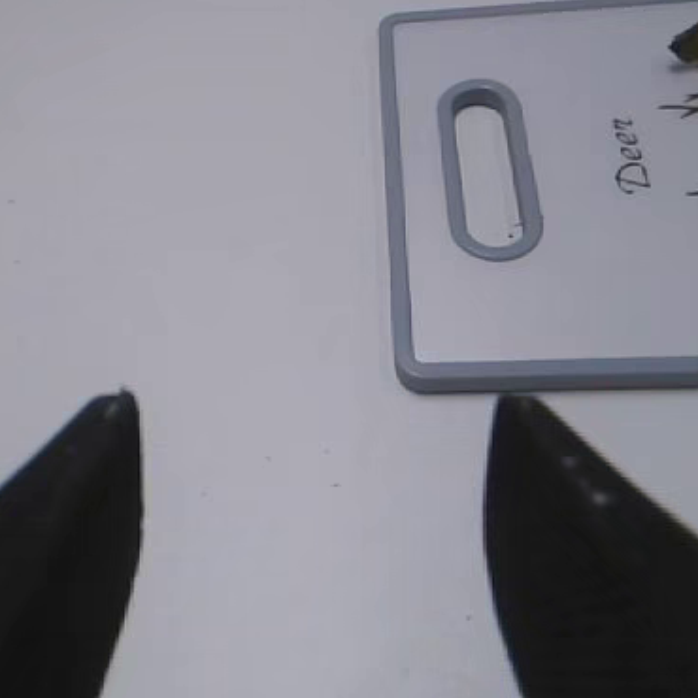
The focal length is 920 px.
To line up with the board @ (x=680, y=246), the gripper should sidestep right.
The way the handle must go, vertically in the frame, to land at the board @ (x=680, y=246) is down.
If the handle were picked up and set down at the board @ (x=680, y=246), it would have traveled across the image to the right.
